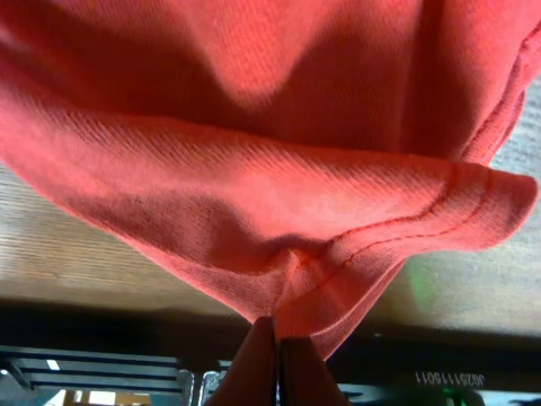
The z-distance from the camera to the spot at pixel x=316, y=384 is 60mm.
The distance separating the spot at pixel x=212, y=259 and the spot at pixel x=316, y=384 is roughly 68mm.
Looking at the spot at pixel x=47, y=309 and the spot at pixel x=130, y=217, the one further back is the spot at pixel x=47, y=309.
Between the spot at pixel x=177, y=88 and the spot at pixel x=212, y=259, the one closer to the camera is the spot at pixel x=177, y=88.
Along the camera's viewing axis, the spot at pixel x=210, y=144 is 95mm out.
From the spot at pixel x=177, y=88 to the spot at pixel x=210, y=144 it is 17mm.
